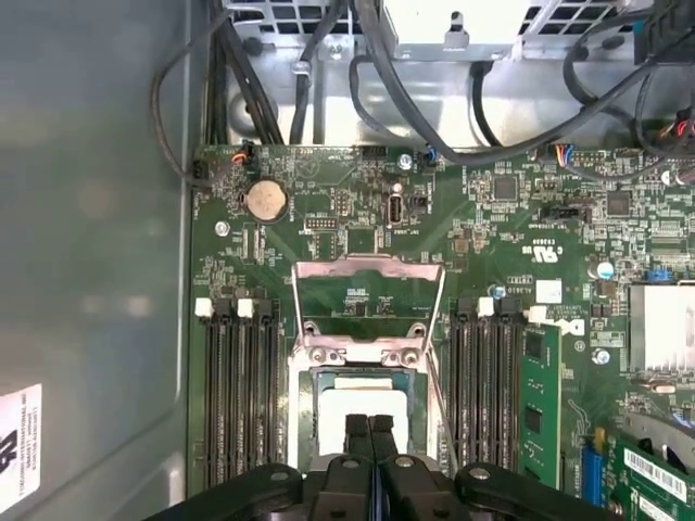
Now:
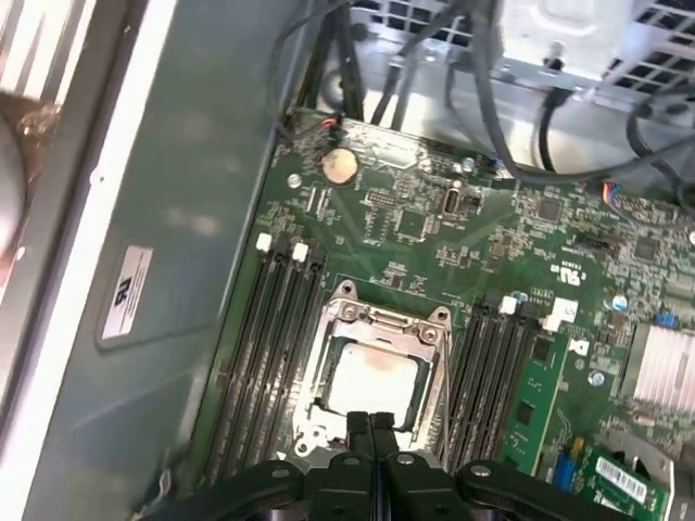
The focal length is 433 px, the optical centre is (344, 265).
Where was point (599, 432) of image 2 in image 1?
[619, 413]
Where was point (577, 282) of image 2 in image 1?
[554, 259]
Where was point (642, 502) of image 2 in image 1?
[684, 500]
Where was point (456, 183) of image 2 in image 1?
[396, 187]
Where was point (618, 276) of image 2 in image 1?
[596, 240]
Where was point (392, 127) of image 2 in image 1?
[314, 141]
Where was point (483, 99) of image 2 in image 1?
[392, 91]
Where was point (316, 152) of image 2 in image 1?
[237, 191]
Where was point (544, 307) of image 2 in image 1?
[526, 295]
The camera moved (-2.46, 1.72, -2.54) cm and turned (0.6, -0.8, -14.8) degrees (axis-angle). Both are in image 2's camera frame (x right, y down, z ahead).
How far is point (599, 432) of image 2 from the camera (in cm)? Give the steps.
Same point in image 1: (619, 413)
Lens distortion: small
Corrected for the turn = (619, 413) rotated by (-0.6, 0.8, 14.8) degrees = (580, 486)
Disparity in y = 486 - 432 = 54 px
Pixels from centre = 486 - 265 = 221 px
Depth = (focal length * move down - pixels from centre * move ahead) / disparity = (433 * 1.72 - 221 * (-2.54)) / 54 = (744.76 - (-561.34)) / 54 = 1306.1 / 54 = 24.2 cm
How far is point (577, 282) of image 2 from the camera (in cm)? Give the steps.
Same point in image 1: (554, 259)
Lens distortion: small
Corrected for the turn = (554, 259) rotated by (-0.6, 0.8, 14.8) degrees = (556, 318)
Disparity in y = 318 - 282 = 36 px
Pixels from centre = 318 - 265 = 53 px
Depth = (focal length * move down - pixels from centre * move ahead) / disparity = (433 * 1.72 - 53 * (-2.54)) / 36 = (744.76 - (-134.62)) / 36 = 879.38 / 36 = 24.4 cm
